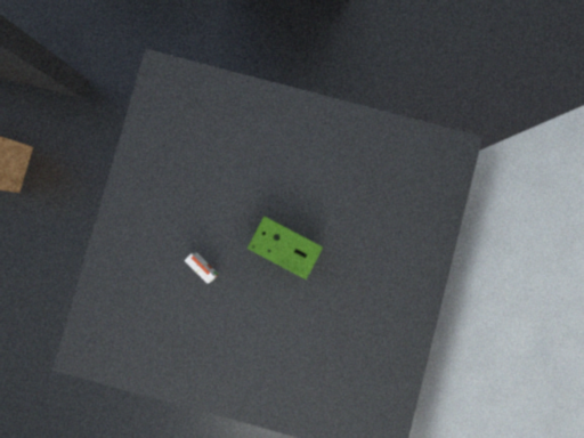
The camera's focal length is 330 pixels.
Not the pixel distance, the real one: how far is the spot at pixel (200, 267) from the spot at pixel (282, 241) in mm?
221
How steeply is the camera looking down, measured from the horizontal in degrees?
88
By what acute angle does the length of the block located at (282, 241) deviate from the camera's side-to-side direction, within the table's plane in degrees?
28
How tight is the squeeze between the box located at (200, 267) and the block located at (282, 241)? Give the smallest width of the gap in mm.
112
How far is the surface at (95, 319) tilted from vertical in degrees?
90
